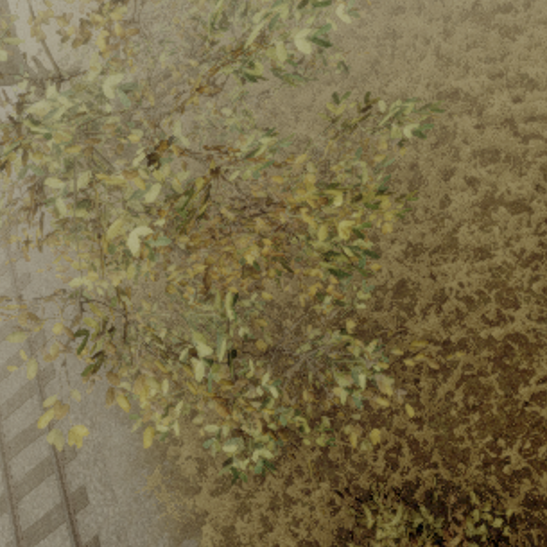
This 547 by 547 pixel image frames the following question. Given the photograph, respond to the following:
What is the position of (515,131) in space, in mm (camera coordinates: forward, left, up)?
(11768, -4664, 2896)

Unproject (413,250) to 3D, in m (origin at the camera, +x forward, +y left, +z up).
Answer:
(11.99, -2.68, 0.58)

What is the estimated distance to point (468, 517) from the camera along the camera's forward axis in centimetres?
856

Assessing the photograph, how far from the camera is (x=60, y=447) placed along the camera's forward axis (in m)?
4.88

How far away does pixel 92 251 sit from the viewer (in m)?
6.51

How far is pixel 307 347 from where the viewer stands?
9.88m

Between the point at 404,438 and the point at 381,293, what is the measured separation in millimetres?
2590

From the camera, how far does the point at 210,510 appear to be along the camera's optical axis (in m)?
11.7

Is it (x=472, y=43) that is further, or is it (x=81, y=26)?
(x=472, y=43)

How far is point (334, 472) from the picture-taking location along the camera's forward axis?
1147 cm

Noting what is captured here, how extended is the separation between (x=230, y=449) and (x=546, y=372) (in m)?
5.14

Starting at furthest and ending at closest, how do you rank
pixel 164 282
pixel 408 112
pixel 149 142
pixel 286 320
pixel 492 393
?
pixel 164 282
pixel 286 320
pixel 492 393
pixel 408 112
pixel 149 142

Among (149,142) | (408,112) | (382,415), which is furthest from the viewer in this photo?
(382,415)

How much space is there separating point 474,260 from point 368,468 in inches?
165

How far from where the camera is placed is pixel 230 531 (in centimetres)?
1198

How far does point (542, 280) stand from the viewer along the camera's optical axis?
10577 millimetres

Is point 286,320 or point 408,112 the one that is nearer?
point 408,112

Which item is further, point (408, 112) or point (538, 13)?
point (538, 13)

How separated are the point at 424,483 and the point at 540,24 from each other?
922cm

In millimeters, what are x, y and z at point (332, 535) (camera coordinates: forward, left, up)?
(11097, -890, -4382)

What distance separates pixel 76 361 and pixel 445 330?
865cm

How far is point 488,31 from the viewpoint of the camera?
1263cm

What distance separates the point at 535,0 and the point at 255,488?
37.8 feet
